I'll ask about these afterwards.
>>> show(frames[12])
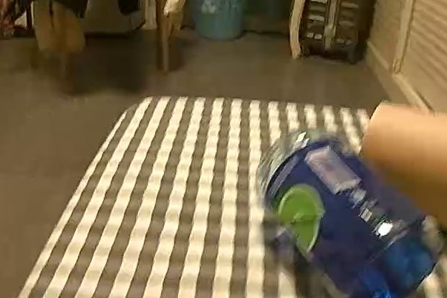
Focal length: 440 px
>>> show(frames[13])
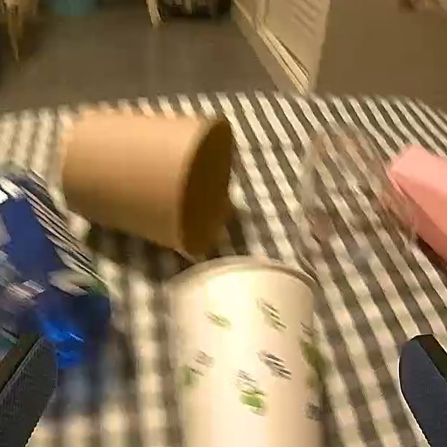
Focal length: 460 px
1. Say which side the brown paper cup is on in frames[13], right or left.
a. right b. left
b
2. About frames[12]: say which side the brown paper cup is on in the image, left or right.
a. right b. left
a
